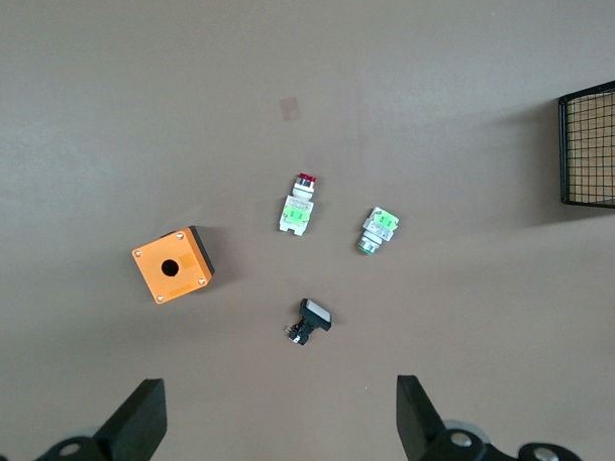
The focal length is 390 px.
Operator: What depth would a depth sensor at the camera report for point x=344, y=145 in cm?
Robot: Depth: 54.9 cm.
Operator: What depth would a depth sensor at the camera report for point x=587, y=55 in cm?
Robot: Depth: 55.7 cm.
Operator: What depth would a depth sensor at the camera report for point x=98, y=114 in cm?
Robot: Depth: 51.9 cm.
Operator: What depth would a depth sensor at the camera report for point x=324, y=116 in cm?
Robot: Depth: 54.1 cm.
Operator: What depth would a depth sensor at the camera report for point x=3, y=189 in cm?
Robot: Depth: 52.3 cm.
Operator: What depth would a depth sensor at the camera report for point x=496, y=264 in cm?
Robot: Depth: 59.0 cm.
